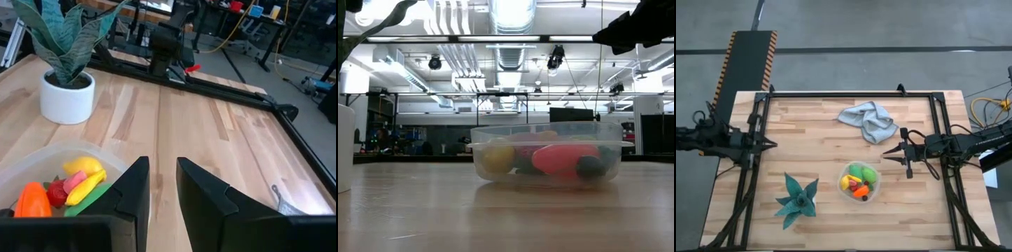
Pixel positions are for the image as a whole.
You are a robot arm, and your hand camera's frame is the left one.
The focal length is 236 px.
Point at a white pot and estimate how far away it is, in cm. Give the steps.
Location: (67, 95)
Endpoints: (40, 95), (93, 99)
Size in the image = √((93 - 40)² + (99 - 95)²) = 53 px
Real size ≈ 9.2 cm
Distance = focal length × real size / size in the image = 236 × 9.2 / 53 = 41.0 cm
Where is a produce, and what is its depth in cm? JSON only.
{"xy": [73, 187], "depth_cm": 27.9}
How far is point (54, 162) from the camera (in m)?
0.323
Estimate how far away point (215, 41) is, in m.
4.413
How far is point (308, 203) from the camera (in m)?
0.417
